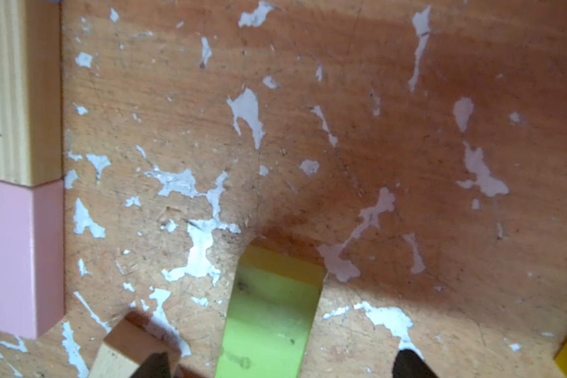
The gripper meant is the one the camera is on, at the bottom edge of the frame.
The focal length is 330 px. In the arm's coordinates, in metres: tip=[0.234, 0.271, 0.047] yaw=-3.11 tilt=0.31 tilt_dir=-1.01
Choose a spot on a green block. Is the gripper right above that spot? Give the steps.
Green block: at (279, 283)
Where the gripper would land: (295, 327)
Gap right in the picture ~ -0.006 m
Gap up in the picture ~ 0.015 m
Picture right, in the arm's axes = (cos(yaw), sin(yaw)) = (cos(-3.11), sin(-3.11)) = (-1.000, -0.032)
Picture up, in the arm's axes = (-sin(yaw), cos(yaw)) = (0.032, -1.000)
Move = gap right * picture right + gap up * picture up = -0.006 * (-1.000, -0.032) + 0.015 * (0.032, -1.000) = (0.006, -0.015) m
New position = tip + move = (0.234, 0.271) + (0.006, -0.015) = (0.240, 0.256) m
Length of the move = sqrt(0.006**2 + (-0.015)**2) = 0.016 m
Lined up (within 0.02 m)? 0.016 < 0.02, so yes
